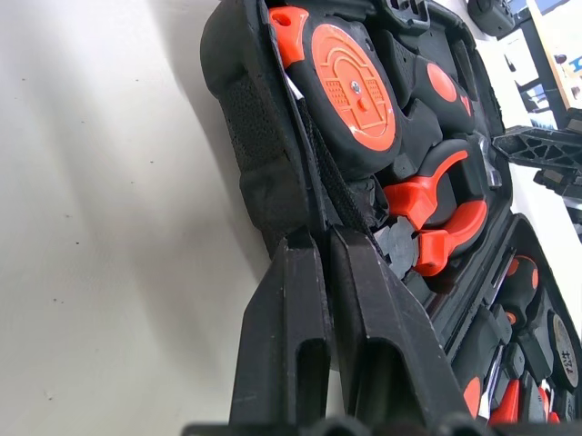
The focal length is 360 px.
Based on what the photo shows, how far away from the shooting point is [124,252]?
0.092 m

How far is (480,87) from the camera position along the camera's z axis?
0.863ft

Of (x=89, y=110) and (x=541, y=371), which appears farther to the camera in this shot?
(x=541, y=371)

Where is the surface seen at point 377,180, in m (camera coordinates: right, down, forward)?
(0.037, -0.017, 0.152)

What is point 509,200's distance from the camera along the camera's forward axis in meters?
0.249

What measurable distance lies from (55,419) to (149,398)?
0.019m

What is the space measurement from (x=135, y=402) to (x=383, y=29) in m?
0.175

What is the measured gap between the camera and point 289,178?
9.7 centimetres

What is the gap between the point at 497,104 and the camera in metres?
0.274

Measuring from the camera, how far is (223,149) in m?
0.124

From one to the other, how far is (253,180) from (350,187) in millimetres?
37

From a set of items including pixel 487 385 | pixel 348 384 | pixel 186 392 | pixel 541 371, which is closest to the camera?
pixel 348 384

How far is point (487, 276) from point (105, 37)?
19.9cm

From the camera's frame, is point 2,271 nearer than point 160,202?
Yes

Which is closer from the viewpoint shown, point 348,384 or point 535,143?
point 348,384

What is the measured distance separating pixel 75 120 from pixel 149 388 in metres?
0.070

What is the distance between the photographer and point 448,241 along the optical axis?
16.0 centimetres

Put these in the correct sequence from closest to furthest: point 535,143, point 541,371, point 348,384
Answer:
point 348,384 < point 541,371 < point 535,143

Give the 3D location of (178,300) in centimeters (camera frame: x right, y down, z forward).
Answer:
(-3.1, 2.2, 9.8)

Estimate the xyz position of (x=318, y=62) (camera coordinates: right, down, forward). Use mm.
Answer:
(9, -50, 112)

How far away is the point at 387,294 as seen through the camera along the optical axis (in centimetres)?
6.8

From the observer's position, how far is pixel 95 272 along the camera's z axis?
3.43 inches

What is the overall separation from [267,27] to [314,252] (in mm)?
65
